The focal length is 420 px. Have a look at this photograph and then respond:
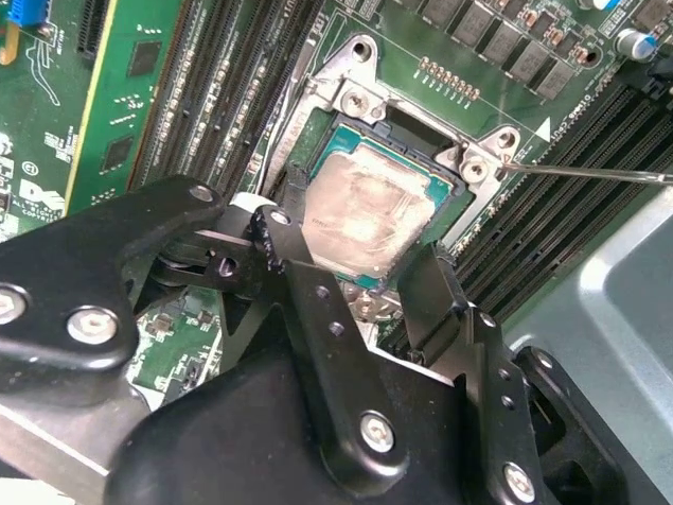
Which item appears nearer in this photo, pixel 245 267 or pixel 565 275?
pixel 245 267

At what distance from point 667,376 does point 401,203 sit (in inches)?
3.90

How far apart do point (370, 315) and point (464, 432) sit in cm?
10.0

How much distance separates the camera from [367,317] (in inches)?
7.06

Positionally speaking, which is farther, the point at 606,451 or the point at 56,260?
the point at 606,451

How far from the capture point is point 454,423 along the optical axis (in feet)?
0.27

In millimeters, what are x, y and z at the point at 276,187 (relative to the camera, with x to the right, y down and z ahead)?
(-21, -23, 148)

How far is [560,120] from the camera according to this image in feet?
0.45

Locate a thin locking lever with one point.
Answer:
(590,170)

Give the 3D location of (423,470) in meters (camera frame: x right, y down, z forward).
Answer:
(0.014, 0.035, 0.068)

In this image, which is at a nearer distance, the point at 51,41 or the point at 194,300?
the point at 51,41

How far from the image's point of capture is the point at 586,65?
12.6 centimetres

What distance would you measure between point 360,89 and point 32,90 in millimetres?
103

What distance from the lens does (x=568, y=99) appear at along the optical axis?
0.13 m

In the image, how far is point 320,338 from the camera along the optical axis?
0.243ft

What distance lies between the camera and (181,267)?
0.325 ft

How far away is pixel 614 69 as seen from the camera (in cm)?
12.7

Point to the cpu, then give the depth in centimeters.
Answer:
(370, 206), 14.5 centimeters

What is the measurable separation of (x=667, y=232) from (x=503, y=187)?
2.42 inches
